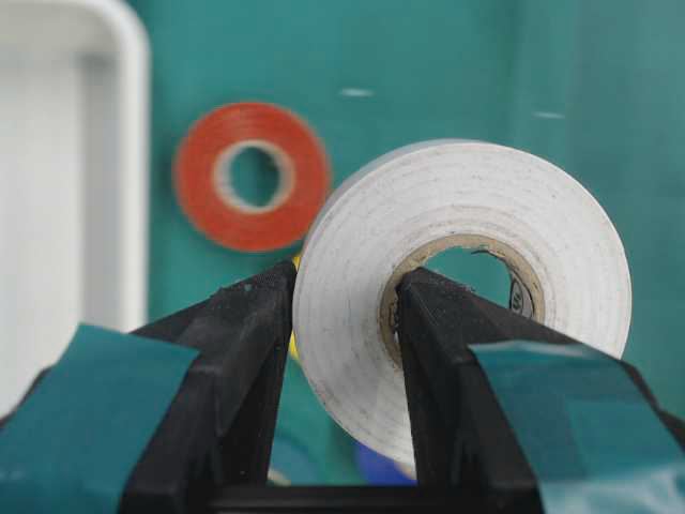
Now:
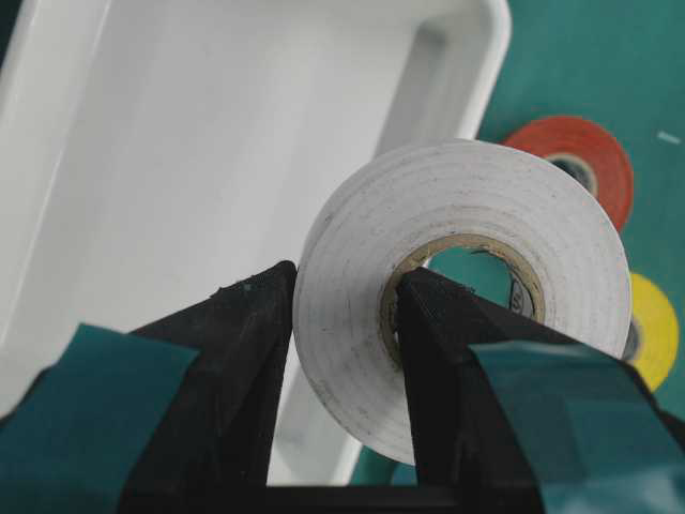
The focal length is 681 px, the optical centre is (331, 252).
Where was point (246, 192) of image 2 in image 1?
out of view
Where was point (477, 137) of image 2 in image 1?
[171, 146]
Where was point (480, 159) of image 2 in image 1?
moved
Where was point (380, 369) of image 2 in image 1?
moved
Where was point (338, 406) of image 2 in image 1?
moved
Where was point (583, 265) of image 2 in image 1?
moved
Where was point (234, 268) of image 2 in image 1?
out of view
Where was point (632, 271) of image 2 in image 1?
hidden
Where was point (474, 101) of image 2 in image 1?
[131, 116]
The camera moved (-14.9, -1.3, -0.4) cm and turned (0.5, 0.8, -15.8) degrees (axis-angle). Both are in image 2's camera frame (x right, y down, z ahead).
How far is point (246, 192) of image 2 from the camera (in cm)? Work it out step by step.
In image 1: out of view, so can't triangulate
Depth: about 36.2 cm
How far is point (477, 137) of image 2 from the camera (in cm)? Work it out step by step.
In image 1: (171, 146)
Lens distortion: small
Corrected for the turn = (171, 146) rotated by (-0.5, -0.8, 15.8) degrees = (196, 111)
Parallax in x = 196 - 477 = -281 px
Pixels from centre = 196 - 331 = -135 px
Depth = (focal length * move right - pixels from centre * move ahead) / parallax = (681 * (-14.9) - (-135) * (-0.4)) / (-281) = (-10146.9 - 54) / (-281) = -10200.9 / (-281) = 36.3 cm
